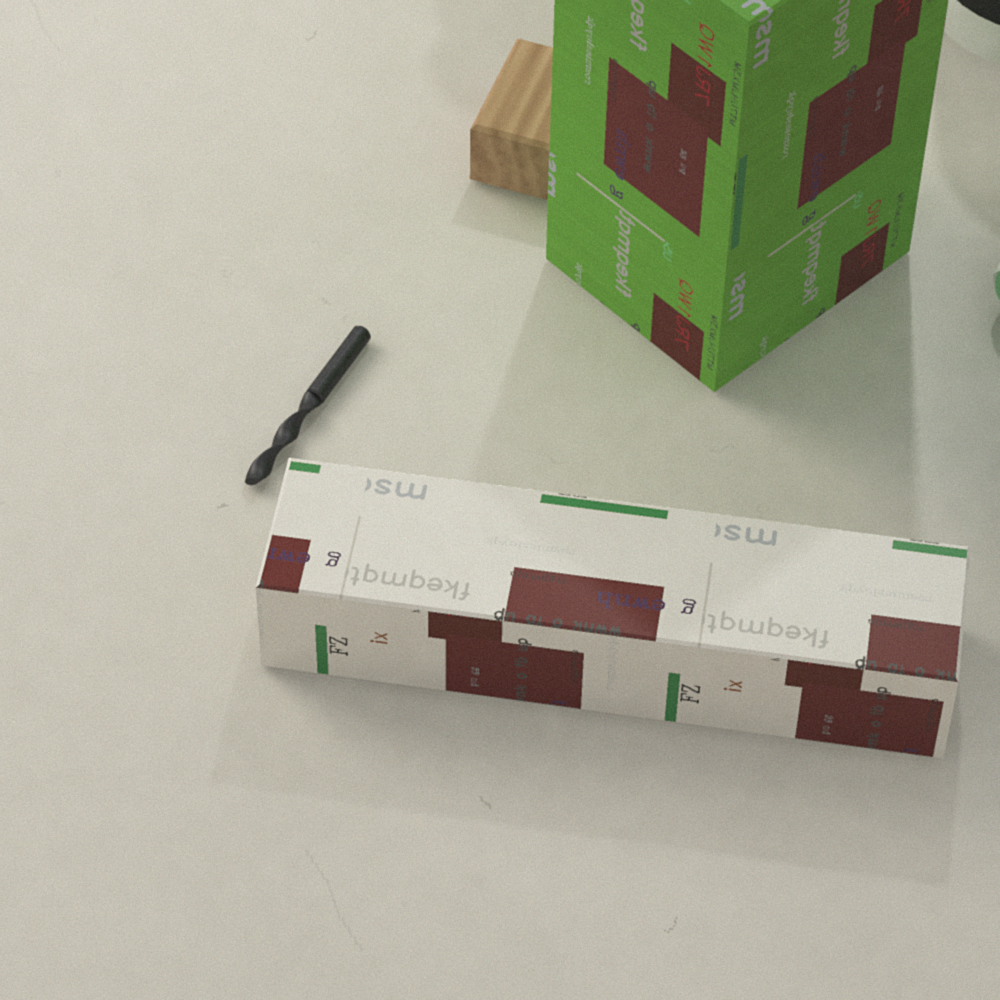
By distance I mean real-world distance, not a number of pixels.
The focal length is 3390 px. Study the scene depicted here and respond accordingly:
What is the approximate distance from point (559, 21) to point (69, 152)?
0.171 metres

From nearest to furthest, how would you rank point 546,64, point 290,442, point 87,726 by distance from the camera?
point 87,726
point 290,442
point 546,64

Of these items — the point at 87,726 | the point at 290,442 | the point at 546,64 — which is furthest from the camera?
the point at 546,64

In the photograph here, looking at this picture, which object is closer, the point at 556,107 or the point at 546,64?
the point at 556,107

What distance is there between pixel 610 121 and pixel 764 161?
0.047 m

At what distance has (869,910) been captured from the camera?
813 millimetres

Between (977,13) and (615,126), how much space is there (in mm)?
160

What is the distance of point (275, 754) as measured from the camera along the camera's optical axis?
0.839m

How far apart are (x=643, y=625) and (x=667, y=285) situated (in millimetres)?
118

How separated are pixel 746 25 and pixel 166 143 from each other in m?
0.224

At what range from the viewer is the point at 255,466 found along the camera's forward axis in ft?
2.925

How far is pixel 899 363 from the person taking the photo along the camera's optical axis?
0.922m

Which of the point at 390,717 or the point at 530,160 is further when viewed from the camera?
the point at 530,160

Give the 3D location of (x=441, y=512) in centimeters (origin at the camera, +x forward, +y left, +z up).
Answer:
(84.4, 1.5, -0.3)

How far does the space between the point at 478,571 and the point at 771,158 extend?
130 millimetres

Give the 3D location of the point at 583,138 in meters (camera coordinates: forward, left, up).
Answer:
(0.894, -0.022, 0.095)

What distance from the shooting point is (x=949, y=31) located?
3.287 ft

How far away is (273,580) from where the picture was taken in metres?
0.830

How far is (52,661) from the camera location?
85.6cm

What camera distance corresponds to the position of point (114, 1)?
1.008 meters

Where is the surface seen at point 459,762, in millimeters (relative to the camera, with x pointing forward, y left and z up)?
(838, 10, -65)

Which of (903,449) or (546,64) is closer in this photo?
(903,449)

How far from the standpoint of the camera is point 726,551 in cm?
83.8
